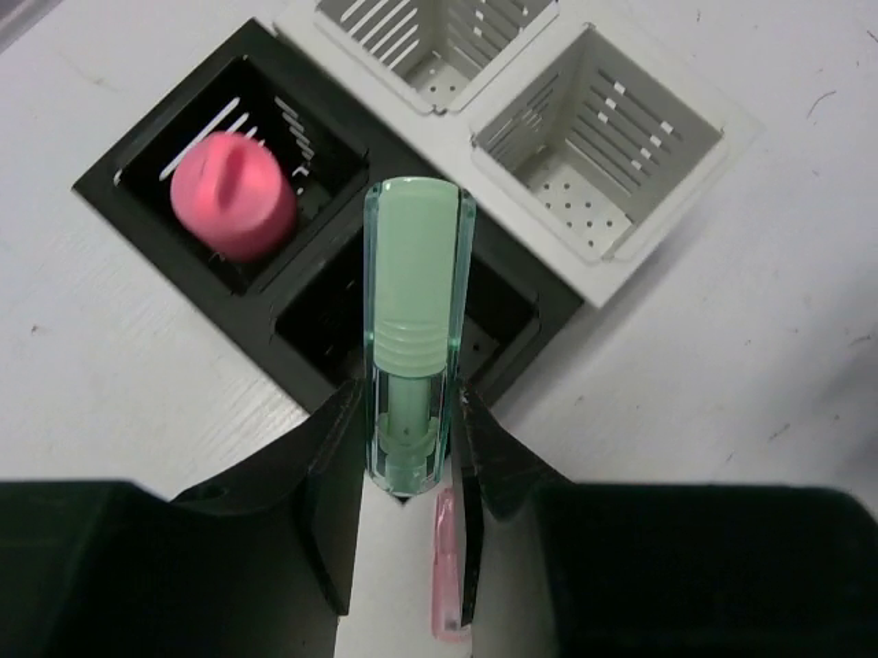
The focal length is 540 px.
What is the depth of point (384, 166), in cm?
22.3
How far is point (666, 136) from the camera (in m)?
0.25
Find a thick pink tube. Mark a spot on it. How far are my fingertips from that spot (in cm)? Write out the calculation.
Where the fingertips would meet: at (409, 394), depth: about 14.9 cm
Thick pink tube: at (235, 196), depth: about 19.7 cm
Ahead = object depth - fingertip depth = 19.7 - 14.9 = 4.8 cm
Right of the fingertips: about -6.6 cm
Down from the fingertips: about -6.7 cm
Straight-line distance = sqrt(ahead^2 + right^2 + down^2) = sqrt(4.8^2 + (-6.6)^2 + (-6.7)^2) = 10.6 cm
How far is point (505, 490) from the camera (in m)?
0.08
